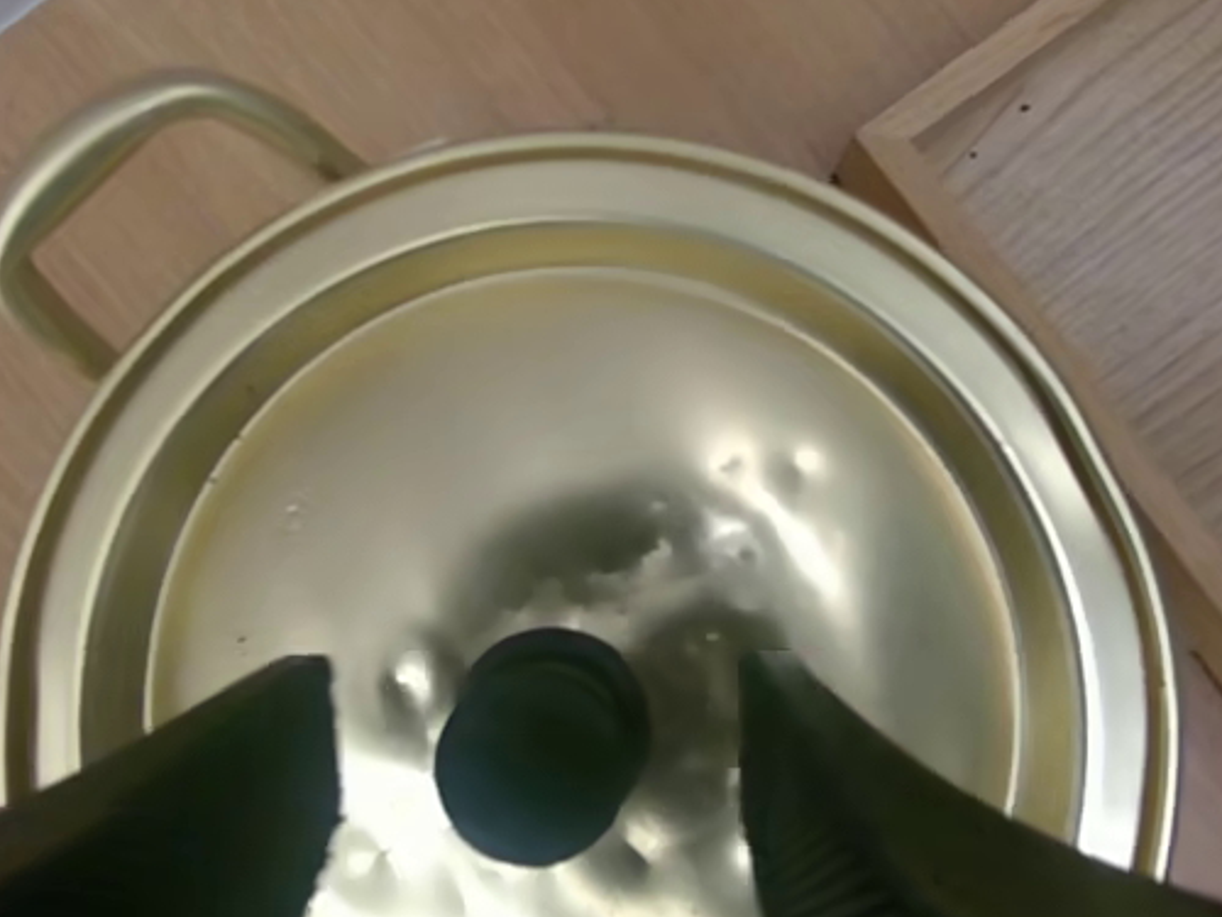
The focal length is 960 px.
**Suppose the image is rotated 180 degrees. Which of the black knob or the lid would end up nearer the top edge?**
the black knob

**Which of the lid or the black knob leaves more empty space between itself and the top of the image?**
the black knob

